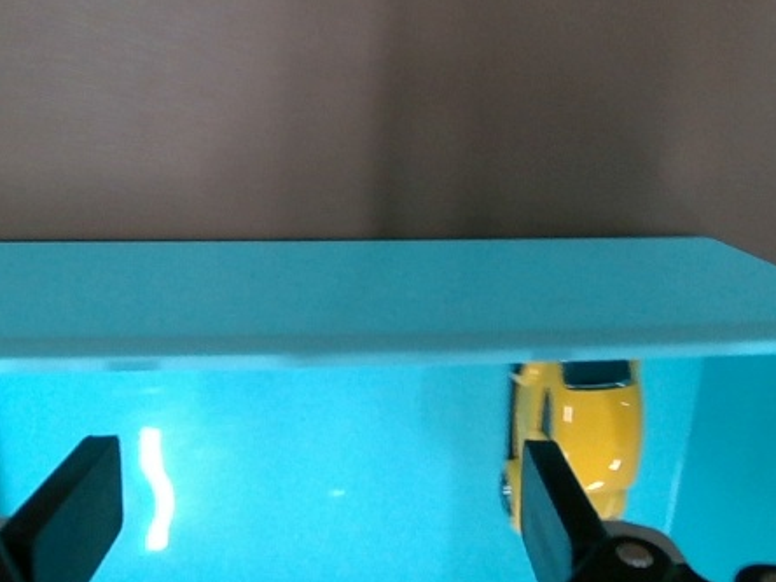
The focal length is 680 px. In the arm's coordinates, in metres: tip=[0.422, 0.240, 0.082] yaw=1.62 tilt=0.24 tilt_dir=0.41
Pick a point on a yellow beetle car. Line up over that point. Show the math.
Yellow beetle car: at (581, 406)
Where the gripper would land: (317, 285)
Error right in the picture ≈ 0.091 m
Error up in the picture ≈ -0.036 m
Picture right, in the arm's axes = (cos(yaw), sin(yaw)) = (cos(1.62), sin(1.62)) = (-0.049, 0.999)
Picture up, in the arm's axes = (-sin(yaw), cos(yaw)) = (-0.999, -0.049)
Move = error right × picture right + error up × picture up = 0.091 × (-0.049, 0.999) + (-0.036) × (-0.999, -0.049) = (0.032, 0.093) m
Target = tip + move = (0.422, 0.240) + (0.032, 0.093) = (0.454, 0.333) m
Distance to move = √(0.032² + 0.093²) = 0.098 m
Lined up before the move (within 0.02 m)? 0.098 ≥ 0.02, so no
